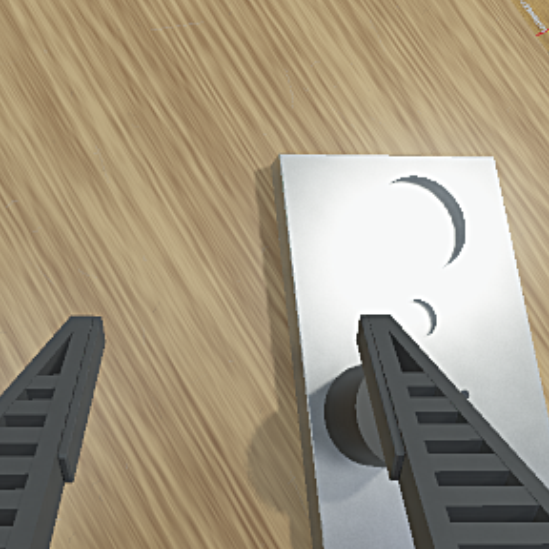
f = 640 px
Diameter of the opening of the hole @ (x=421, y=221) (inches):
2.0
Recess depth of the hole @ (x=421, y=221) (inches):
0.3
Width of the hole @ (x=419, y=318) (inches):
0.7
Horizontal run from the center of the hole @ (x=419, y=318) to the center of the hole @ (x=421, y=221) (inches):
1.9
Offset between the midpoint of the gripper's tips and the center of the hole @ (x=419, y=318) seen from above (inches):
5.1
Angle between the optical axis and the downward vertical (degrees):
22
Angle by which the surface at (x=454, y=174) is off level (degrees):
0
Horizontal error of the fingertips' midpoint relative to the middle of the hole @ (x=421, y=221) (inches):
6.0
